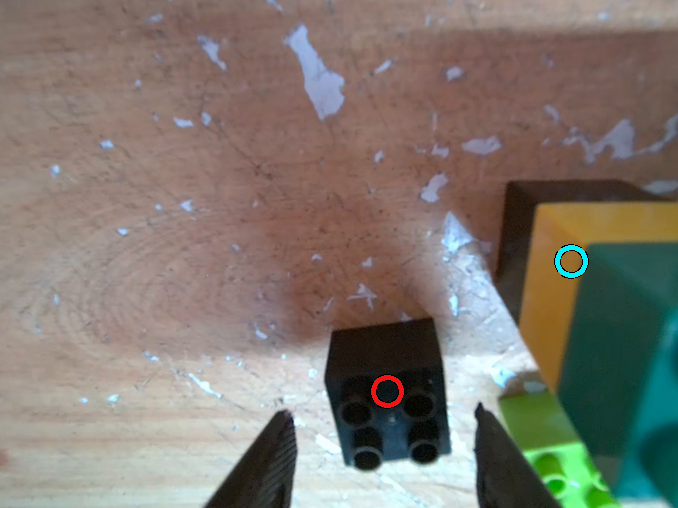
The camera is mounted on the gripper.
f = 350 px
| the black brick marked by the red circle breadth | 31 mm |
